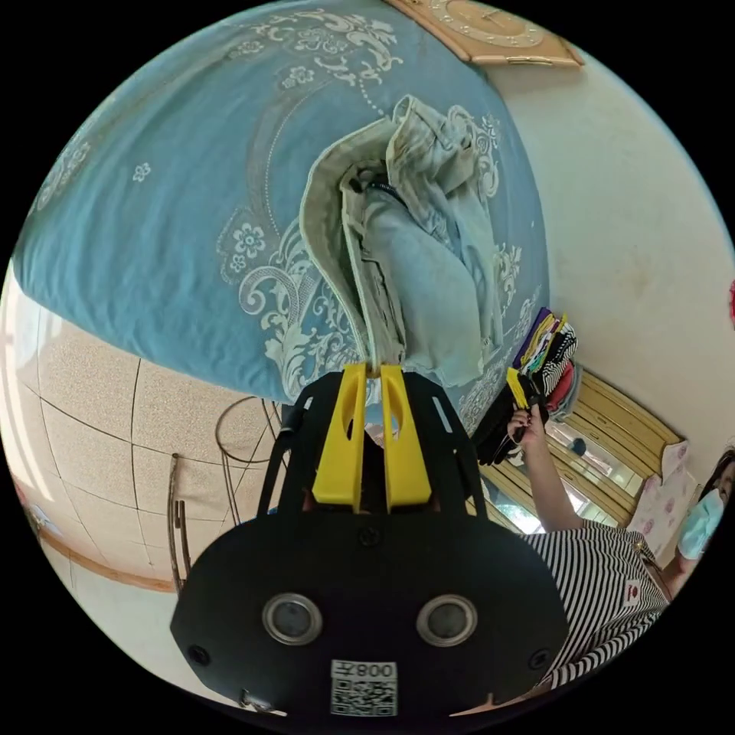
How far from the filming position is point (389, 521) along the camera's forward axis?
0.165ft

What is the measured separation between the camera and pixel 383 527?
0.160ft
